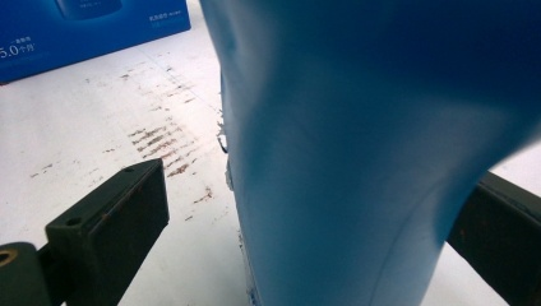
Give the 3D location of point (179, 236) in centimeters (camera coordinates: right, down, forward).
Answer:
(-5.5, 5.1, 16.6)

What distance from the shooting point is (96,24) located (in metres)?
0.34

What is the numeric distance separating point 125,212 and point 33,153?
0.728 ft

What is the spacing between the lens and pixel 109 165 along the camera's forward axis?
21.2 centimetres

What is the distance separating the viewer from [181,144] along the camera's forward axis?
22.7 centimetres

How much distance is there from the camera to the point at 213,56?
1.141ft

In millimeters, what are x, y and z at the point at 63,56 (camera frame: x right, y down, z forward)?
(-252, -117, 336)

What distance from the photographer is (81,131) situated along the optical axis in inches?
9.64

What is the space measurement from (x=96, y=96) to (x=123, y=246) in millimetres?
276

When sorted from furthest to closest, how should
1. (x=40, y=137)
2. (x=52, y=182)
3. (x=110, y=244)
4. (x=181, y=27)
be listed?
(x=181, y=27)
(x=40, y=137)
(x=52, y=182)
(x=110, y=244)

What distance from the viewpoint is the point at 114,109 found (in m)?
0.27

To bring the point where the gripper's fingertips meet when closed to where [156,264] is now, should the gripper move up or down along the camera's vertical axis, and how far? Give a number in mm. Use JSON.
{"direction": "down", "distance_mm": 56}

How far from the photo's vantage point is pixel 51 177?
20.5cm

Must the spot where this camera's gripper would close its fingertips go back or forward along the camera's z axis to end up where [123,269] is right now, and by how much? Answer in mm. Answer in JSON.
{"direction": "back", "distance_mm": 43}

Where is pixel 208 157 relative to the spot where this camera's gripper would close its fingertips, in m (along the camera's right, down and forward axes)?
(-0.056, -0.003, 0.103)

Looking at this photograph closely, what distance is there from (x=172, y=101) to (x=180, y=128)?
47 mm

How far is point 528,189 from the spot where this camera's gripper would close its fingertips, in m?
0.18

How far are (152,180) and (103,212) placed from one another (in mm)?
21

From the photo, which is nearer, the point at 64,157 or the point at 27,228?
the point at 27,228

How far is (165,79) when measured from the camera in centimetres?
30.9

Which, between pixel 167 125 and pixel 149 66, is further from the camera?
pixel 149 66

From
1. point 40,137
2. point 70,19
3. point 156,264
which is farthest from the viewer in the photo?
point 70,19

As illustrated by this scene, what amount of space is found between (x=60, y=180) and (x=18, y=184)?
0.098 feet

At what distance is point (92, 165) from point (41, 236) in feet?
0.20

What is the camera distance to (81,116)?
0.862ft

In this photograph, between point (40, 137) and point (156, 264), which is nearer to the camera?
point (156, 264)

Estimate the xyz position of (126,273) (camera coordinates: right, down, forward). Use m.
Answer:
(-0.037, 0.031, 0.071)
